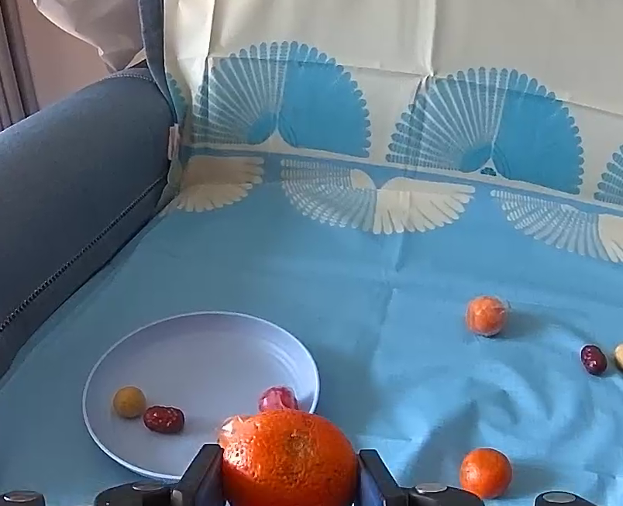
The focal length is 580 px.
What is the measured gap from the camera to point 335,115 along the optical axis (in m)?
0.785

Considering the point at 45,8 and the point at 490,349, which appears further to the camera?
the point at 45,8

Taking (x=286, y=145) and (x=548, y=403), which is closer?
(x=548, y=403)

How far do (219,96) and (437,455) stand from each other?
0.588 meters

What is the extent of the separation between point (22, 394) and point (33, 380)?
2.0cm

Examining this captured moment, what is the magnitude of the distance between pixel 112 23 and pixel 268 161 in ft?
1.132

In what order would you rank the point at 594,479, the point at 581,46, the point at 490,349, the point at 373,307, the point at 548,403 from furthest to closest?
the point at 581,46, the point at 373,307, the point at 490,349, the point at 548,403, the point at 594,479

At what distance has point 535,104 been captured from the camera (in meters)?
0.715

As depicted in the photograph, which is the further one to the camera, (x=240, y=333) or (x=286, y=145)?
(x=286, y=145)

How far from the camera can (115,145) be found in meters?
0.699

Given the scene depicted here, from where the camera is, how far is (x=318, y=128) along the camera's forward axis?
0.795 meters

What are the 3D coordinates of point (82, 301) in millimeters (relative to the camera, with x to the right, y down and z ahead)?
(-240, 46, 576)

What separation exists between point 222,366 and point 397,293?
203 millimetres

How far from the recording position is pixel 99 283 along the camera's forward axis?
0.603 meters

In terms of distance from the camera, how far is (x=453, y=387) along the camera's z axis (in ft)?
1.555

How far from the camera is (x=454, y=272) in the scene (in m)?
0.622

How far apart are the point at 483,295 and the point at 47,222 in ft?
1.512

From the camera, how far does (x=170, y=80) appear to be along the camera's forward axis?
2.694 ft

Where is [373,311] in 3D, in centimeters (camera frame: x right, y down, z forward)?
(6.1, 5.8, 57.1)

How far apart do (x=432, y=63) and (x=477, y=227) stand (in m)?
0.227

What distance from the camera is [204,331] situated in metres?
0.526

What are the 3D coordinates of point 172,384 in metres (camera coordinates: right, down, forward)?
(-0.119, 0.111, 0.476)

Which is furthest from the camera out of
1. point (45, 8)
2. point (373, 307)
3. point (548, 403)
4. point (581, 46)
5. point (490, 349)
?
point (45, 8)
